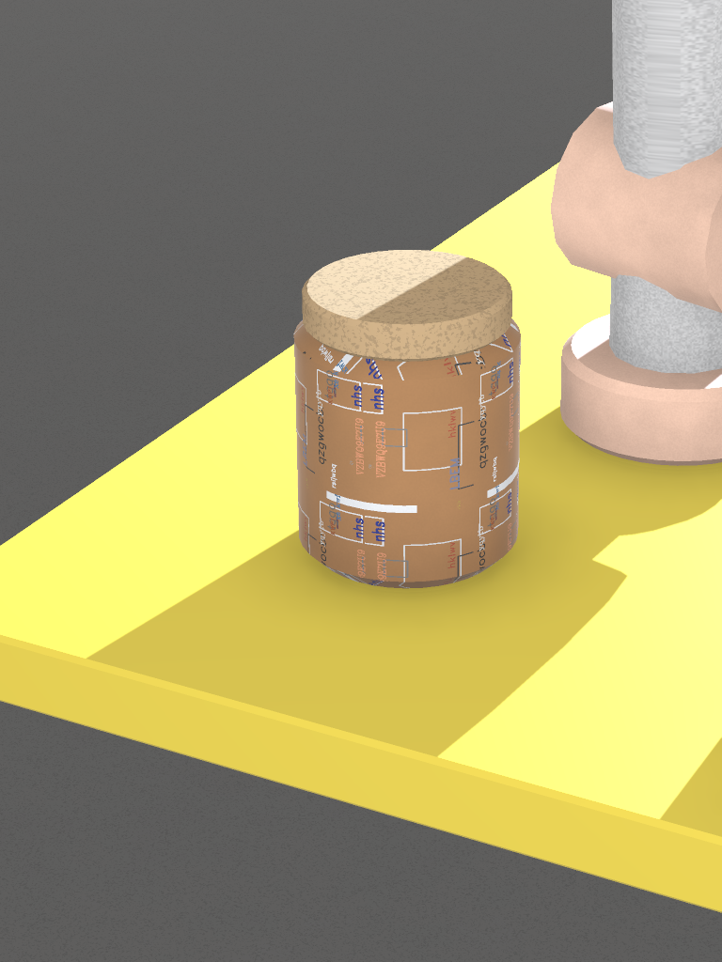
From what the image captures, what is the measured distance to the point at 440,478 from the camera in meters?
1.025

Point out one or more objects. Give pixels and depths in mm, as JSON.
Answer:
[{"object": "jar", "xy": [407, 417], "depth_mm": 1013}]

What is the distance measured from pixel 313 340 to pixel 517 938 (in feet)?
3.972

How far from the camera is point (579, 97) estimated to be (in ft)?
13.370

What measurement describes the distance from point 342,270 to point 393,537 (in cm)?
10.6

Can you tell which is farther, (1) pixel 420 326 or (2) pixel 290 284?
(2) pixel 290 284

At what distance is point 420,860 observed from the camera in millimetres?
2259

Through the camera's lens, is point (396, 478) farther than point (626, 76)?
No

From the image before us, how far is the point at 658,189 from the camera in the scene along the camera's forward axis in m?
1.107

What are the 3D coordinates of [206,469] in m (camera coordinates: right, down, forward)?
(-0.065, -0.005, 1.148)

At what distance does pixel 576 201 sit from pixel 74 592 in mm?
269

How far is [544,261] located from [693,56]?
0.935ft

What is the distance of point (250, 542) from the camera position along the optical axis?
1.087 metres

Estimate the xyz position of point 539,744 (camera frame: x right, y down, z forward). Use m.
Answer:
(0.062, 0.091, 0.947)

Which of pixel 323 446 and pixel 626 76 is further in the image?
pixel 626 76

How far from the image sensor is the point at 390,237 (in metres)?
3.558

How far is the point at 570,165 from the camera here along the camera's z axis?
1137mm

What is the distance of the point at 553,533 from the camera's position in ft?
3.580
